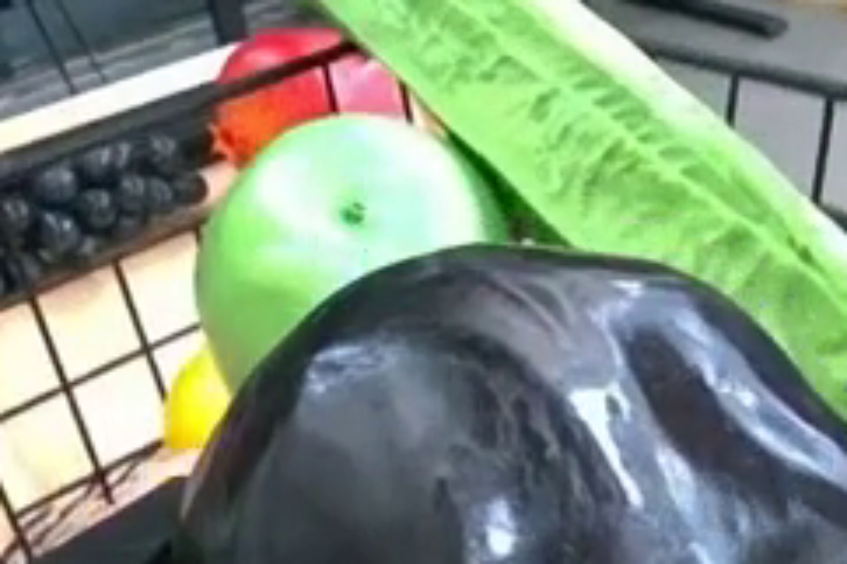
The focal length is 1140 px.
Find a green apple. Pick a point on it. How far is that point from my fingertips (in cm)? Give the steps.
Where the fingertips would meet: pixel (555, 513), depth ~ 10.9 cm
Green apple: pixel (358, 197), depth ~ 24.0 cm
Forward = object depth - fingertip depth = 24.0 - 10.9 = 13.1 cm
Right of the fingertips ~ -2.9 cm
Down from the fingertips ~ -4.5 cm
Straight-line distance = sqrt(forward**2 + right**2 + down**2) = sqrt(13.1**2 + (-2.9)**2 + (-4.5)**2) = 14.2 cm
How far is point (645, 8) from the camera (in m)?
3.215
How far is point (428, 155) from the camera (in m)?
0.248
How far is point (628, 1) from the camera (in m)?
3.288
